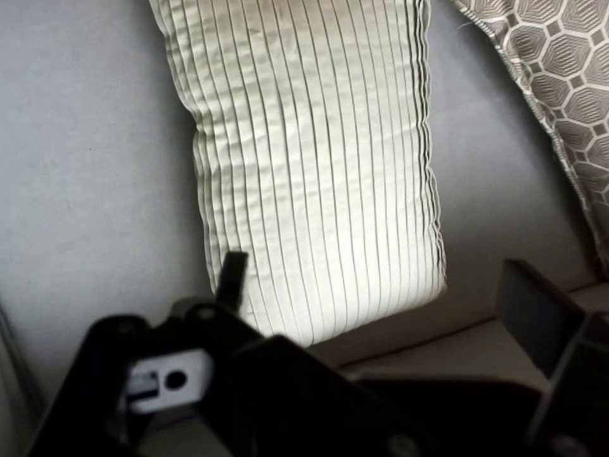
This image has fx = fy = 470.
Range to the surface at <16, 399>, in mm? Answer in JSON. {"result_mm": 538}
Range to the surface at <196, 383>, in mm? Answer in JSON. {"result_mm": 115}
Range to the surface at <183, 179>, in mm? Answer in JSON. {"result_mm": 525}
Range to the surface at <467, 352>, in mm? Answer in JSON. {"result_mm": 589}
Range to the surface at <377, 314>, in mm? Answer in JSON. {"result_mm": 484}
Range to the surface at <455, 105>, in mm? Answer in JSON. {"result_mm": 597}
